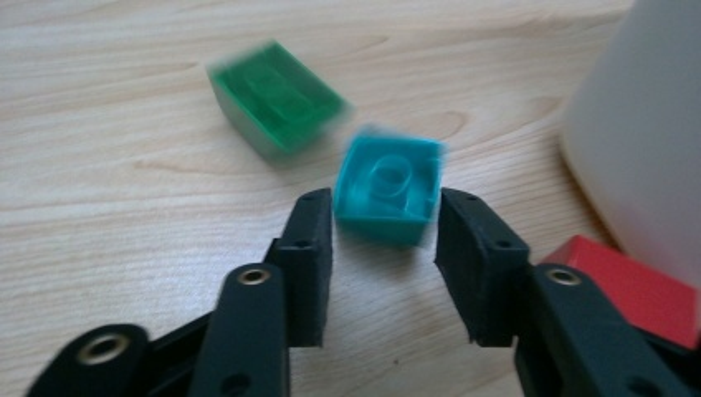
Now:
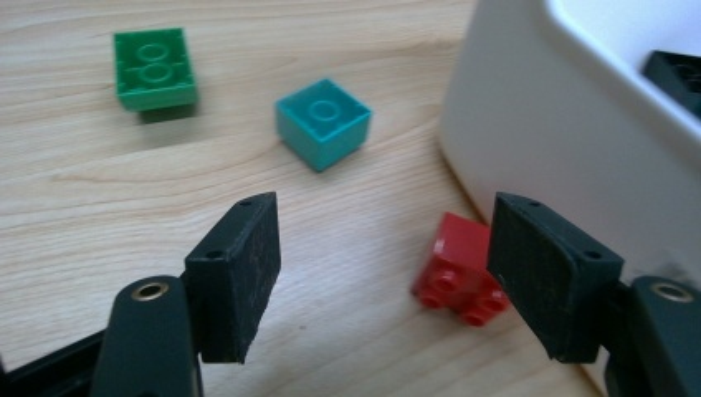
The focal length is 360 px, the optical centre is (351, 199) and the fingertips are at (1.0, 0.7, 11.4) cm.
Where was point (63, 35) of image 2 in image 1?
[150, 10]
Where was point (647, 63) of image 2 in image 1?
out of view
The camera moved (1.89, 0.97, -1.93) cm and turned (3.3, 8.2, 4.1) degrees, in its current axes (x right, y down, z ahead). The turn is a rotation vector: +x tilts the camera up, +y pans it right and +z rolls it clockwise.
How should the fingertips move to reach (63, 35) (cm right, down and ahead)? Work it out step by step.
Same point in image 1: (150, 10)
Lens distortion: small
With the camera's turn undone = (150, 10) rotated by (-3.3, -8.2, -4.1) degrees = (69, 36)
Parallax in x = 69 - 63 = 6 px, too small to triangulate
Depth by eye ≈ 20.2 cm
Right of the camera ≈ -16.3 cm
Down from the camera ≈ -9.3 cm
Offset = (right, down, depth) - fingertips = (-16.3, -9.3, 20.2) - (1.0, 0.7, 11.4) = (-17.3, -10.0, 8.8) cm
Would the fingertips close on that exact spot? no
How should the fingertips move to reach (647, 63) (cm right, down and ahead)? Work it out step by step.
Same point in image 1: out of view, so can't triangulate
Depth by eye ≈ 22.1 cm
Right of the camera ≈ 18.4 cm
Down from the camera ≈ -8.4 cm
Offset = (right, down, depth) - fingertips = (18.4, -8.4, 22.1) - (1.0, 0.7, 11.4) = (17.4, -9.1, 10.7) cm
Would the fingertips close on that exact spot? no
